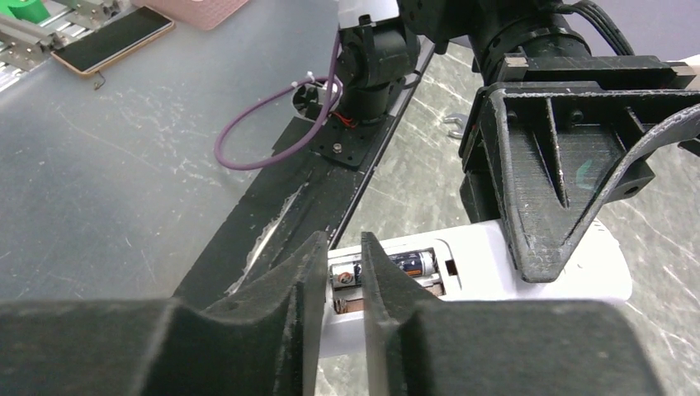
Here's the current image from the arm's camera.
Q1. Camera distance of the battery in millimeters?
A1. 141 mm.

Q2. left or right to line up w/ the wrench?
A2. Right.

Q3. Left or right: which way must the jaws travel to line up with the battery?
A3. Right.

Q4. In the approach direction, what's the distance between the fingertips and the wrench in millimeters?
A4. 342 mm.

